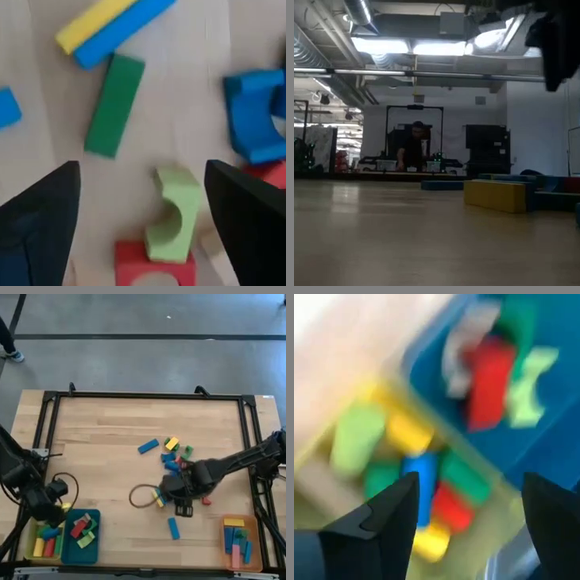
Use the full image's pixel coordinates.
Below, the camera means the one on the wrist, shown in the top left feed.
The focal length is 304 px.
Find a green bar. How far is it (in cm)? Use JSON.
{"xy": [114, 105], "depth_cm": 21.3}
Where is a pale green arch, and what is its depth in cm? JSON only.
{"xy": [177, 213], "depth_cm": 22.9}
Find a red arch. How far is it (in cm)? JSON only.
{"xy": [147, 268], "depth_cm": 22.5}
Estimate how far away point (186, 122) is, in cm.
23.2
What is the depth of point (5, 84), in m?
0.221
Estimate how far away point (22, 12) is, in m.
0.211
